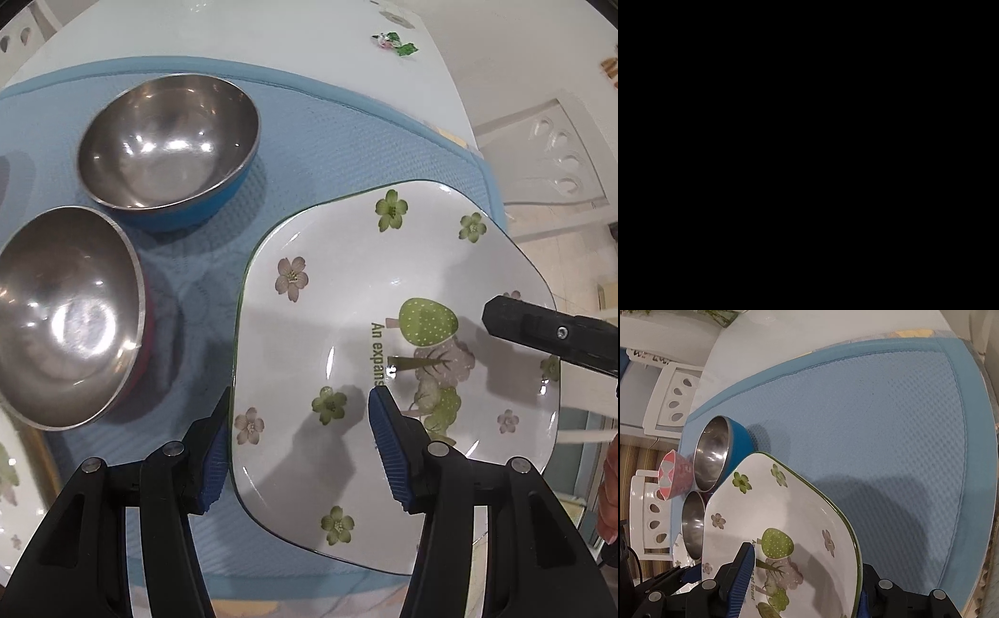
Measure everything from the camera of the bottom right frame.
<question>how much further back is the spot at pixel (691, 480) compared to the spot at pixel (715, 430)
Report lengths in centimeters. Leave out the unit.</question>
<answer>12.9</answer>
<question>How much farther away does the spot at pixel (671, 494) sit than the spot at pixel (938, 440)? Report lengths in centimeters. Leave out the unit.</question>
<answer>23.0</answer>
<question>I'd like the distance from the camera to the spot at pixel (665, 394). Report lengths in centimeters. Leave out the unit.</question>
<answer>58.6</answer>
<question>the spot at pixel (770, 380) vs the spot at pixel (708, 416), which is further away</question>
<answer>spot at pixel (708, 416)</answer>
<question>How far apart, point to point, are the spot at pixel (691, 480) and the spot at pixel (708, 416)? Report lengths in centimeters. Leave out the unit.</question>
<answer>16.5</answer>
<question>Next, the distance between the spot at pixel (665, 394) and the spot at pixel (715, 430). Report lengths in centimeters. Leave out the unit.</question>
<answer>58.3</answer>
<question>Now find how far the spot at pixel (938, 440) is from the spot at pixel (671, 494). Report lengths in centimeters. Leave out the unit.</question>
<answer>50.3</answer>
